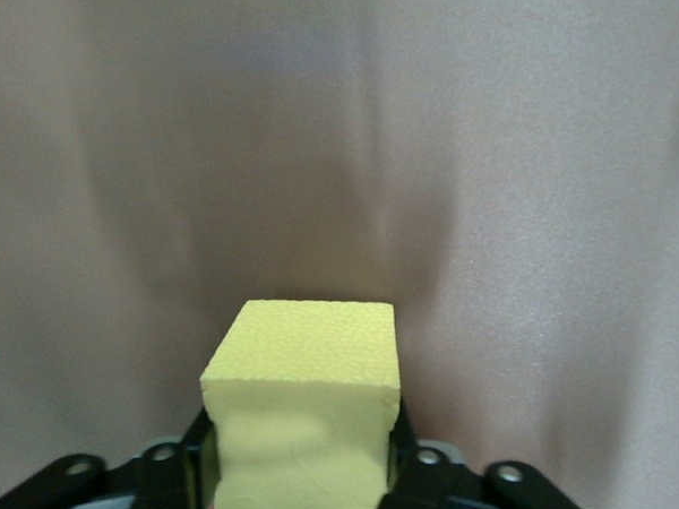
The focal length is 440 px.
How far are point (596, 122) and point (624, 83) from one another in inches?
0.54

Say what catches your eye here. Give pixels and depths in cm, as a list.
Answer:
- yellow block (303, 373): 12.8 cm

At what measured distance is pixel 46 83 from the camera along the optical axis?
0.175 metres

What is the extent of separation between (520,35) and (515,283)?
0.086m

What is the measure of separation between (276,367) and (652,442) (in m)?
0.159

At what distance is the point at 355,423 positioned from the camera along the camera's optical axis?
129mm

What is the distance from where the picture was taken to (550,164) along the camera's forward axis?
6.05 inches

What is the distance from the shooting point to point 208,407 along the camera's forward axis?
129 millimetres

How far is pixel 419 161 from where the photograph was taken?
0.160m

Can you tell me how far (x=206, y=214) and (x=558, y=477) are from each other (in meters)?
0.188

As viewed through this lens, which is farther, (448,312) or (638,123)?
(448,312)

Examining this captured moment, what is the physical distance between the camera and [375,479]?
0.134 metres

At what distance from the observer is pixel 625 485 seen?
0.183 m

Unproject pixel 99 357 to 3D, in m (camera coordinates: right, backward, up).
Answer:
(-0.117, -0.210, -0.051)

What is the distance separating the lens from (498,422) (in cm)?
18.5

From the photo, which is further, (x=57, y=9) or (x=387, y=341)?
(x=57, y=9)

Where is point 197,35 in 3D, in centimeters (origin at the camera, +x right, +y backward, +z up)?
(-5.2, -16.1, 8.0)

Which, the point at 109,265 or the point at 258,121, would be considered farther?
the point at 109,265
